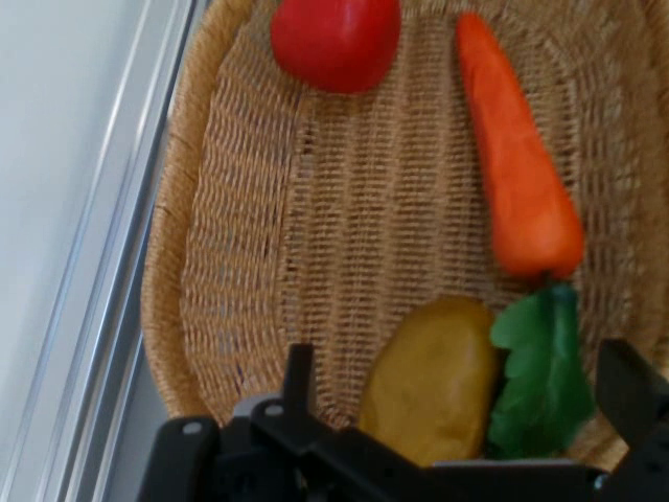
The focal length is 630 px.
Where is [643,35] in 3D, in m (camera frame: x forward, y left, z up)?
(0.305, -0.147, 0.103)

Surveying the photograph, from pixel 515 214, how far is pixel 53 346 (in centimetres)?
33.3

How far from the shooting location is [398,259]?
0.363m

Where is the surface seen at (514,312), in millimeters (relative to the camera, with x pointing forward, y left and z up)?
(283, -80, -28)

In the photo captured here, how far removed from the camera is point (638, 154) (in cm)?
30.2

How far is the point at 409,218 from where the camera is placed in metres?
0.368

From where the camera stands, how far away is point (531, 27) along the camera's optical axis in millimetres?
374

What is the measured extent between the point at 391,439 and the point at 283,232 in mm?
153

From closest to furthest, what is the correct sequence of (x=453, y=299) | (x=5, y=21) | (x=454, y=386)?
(x=454, y=386)
(x=453, y=299)
(x=5, y=21)

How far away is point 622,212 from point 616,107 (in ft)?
0.188

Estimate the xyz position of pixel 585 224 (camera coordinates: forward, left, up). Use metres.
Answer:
(0.327, -0.129, 0.013)

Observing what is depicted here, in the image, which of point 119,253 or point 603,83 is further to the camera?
point 119,253

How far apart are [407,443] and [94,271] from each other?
0.285 metres

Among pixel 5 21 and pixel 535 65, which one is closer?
pixel 535 65

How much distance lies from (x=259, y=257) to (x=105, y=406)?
0.160 meters

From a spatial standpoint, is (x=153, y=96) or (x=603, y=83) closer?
(x=603, y=83)

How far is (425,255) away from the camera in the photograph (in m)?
0.359

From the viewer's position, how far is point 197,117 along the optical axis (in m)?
0.365

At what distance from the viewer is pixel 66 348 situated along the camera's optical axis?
1.473 ft

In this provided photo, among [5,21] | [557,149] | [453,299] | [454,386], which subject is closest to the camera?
[454,386]

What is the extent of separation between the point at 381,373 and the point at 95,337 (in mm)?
238

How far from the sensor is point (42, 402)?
0.440 meters

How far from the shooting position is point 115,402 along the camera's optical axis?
17.17 inches
